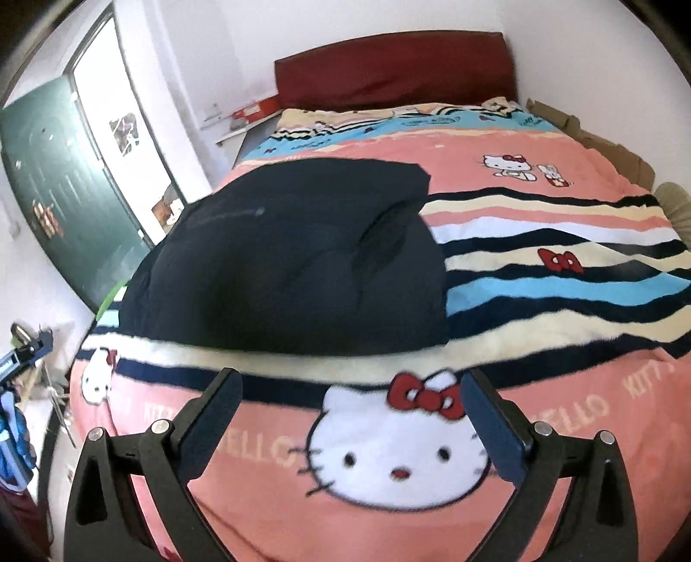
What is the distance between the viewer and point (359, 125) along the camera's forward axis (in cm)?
108.9

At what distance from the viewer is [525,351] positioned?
0.216 metres

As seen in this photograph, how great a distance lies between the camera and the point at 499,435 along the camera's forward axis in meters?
0.070

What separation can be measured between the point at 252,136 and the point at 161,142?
0.563 metres

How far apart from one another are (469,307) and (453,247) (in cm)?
13.9

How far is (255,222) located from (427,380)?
24.3 cm

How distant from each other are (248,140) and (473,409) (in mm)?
1671

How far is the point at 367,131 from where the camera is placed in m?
0.975

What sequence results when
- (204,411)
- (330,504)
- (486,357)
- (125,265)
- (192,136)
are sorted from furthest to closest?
(125,265) > (192,136) > (486,357) > (330,504) > (204,411)

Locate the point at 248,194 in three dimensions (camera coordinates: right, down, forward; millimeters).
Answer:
(-135, -131, 312)

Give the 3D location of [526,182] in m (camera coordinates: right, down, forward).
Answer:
(0.406, -0.262, 0.479)

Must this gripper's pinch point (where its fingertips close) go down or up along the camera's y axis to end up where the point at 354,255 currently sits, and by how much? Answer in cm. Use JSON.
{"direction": "up", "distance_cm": 7.6}

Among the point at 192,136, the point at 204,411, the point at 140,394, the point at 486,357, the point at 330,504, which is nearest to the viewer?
the point at 204,411

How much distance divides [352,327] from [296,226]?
119 mm

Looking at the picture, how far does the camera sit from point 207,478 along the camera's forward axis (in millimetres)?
178

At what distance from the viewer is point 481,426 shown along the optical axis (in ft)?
0.274

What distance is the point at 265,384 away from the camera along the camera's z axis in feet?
0.842

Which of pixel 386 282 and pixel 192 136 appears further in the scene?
pixel 192 136

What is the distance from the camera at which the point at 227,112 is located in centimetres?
122.8

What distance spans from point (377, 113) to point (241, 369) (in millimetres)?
1438

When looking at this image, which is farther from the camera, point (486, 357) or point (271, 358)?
point (271, 358)

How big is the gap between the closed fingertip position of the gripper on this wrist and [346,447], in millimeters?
104

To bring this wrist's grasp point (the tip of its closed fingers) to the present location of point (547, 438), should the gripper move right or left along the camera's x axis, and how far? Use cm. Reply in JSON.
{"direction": "right", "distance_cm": 5.8}

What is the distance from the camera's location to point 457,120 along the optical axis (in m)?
0.896

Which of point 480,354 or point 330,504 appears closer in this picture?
point 330,504

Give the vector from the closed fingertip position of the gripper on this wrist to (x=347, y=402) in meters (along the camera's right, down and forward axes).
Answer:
(-0.005, 0.061, 0.100)

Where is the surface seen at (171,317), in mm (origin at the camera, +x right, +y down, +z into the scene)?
(-233, 28, 287)
